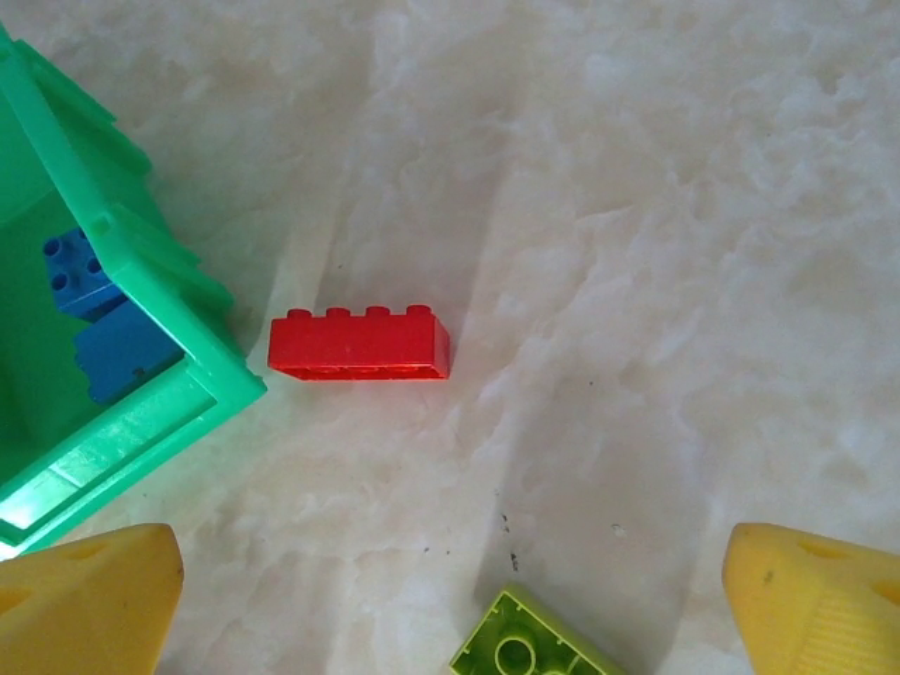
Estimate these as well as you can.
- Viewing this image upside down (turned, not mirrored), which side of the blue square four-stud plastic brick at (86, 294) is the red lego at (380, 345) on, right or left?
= left
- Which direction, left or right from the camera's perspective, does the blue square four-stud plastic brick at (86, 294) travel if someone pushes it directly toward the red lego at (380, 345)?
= right
